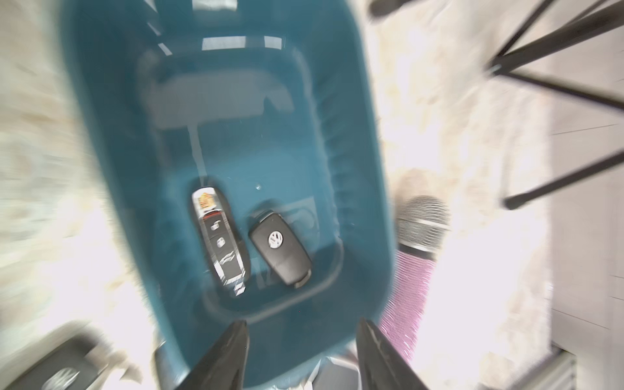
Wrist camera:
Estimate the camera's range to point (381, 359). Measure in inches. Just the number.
2.7
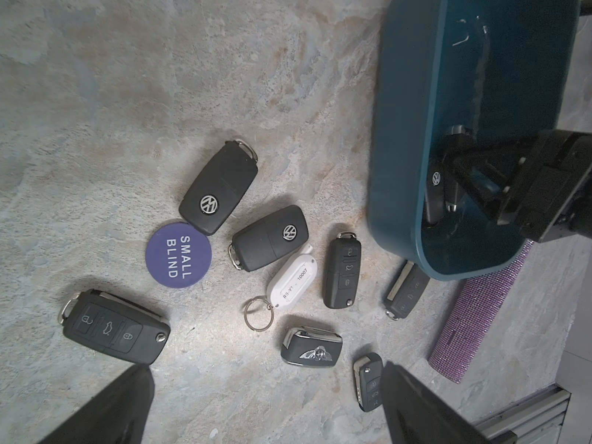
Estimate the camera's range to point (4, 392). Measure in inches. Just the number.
5.3
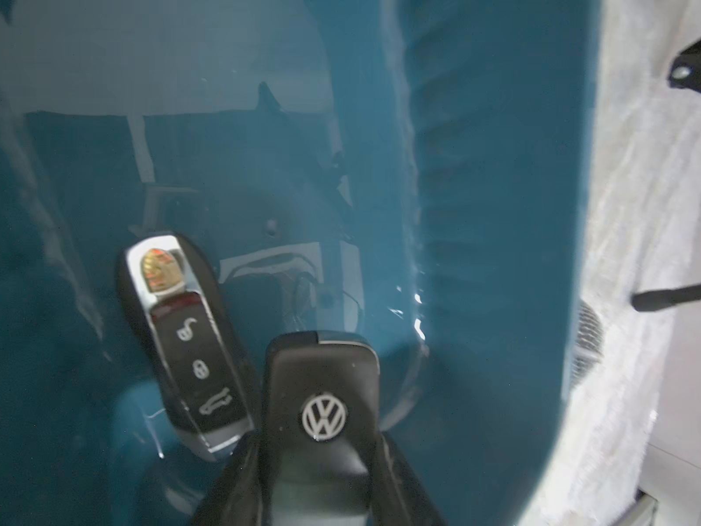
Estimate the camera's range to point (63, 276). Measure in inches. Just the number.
3.0
